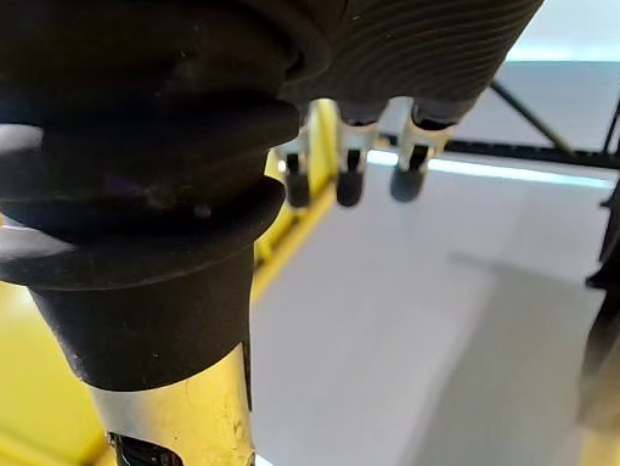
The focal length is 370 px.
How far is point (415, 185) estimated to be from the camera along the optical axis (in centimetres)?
17.6

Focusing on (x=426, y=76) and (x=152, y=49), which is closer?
(x=152, y=49)

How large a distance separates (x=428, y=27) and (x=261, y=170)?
4.1cm

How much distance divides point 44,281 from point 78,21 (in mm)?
37

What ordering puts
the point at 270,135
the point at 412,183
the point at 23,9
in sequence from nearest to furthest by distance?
the point at 23,9 < the point at 270,135 < the point at 412,183

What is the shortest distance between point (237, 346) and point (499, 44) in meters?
0.082

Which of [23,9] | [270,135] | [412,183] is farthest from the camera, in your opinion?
[412,183]

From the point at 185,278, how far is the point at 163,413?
0.104ft

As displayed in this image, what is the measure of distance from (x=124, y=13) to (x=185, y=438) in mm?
78

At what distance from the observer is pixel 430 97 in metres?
0.092

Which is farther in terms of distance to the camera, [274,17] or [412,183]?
[412,183]

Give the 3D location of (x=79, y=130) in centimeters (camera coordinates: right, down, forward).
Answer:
(-3.0, -1.3, 4.8)

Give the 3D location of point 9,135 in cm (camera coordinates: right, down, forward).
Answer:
(-3.9, -1.3, 4.7)

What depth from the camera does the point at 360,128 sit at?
142mm

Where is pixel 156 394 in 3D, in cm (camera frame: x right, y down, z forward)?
(-3.1, 3.3, 7.2)

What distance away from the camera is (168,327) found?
0.225 ft

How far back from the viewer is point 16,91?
0.145 ft

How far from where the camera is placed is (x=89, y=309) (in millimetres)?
63

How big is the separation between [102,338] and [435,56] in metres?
0.086

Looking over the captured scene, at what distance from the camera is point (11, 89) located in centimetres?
4.4

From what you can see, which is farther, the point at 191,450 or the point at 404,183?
the point at 404,183

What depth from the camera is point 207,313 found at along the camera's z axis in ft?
0.234

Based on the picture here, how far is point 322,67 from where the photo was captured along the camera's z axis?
2.72 inches
